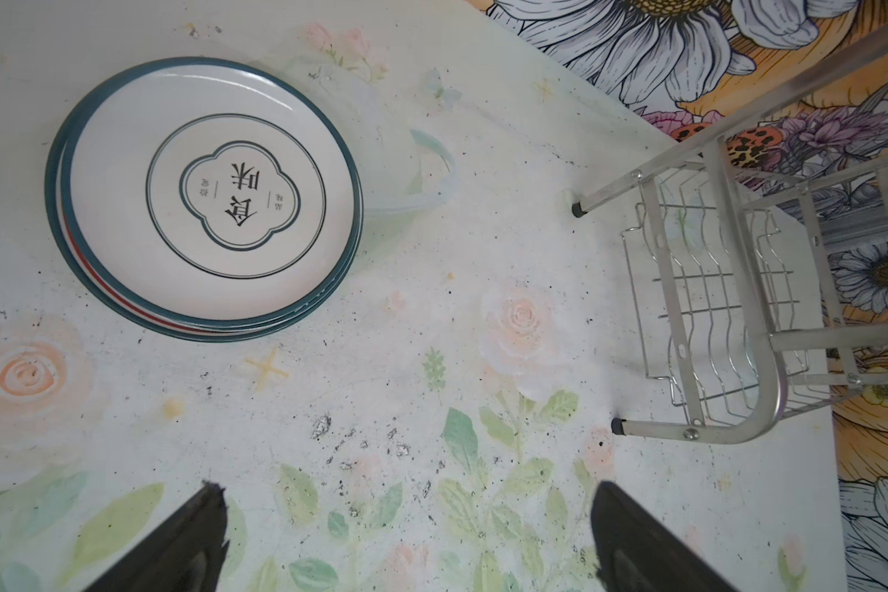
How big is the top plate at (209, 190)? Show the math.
True size ≈ 17.5 cm
Opposite edges: (196, 324), (225, 61)
Size in the image = √((225 - 196)² + (324 - 61)²) = 265 px
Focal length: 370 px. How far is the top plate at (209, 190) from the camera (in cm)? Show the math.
Distance from the camera = focal length · true size / size in the image = 370 · 17.5 / 265 = 24.4 cm
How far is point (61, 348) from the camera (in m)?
0.239
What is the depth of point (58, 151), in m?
0.227
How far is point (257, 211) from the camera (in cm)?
26.4
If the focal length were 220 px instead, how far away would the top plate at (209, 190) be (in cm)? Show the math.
Distance from the camera = focal length · true size / size in the image = 220 · 17.5 / 265 = 14.5 cm
